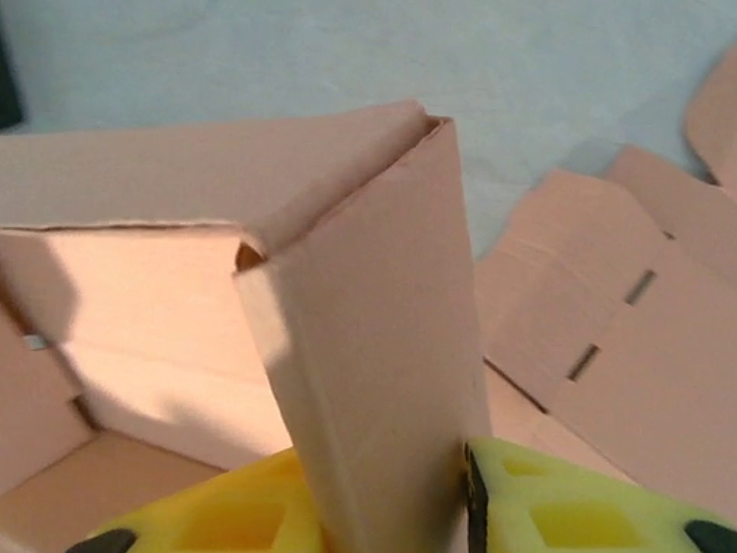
Along the camera's viewing axis, the point at 333,488 is 6.4 centimeters out.
The flat blank seen at 699,366 has a depth from the camera of 26.2 centimeters.
The direct distance between the point at 513,519 and the flat blank seen at 699,366 works out to 24.0 centimeters.
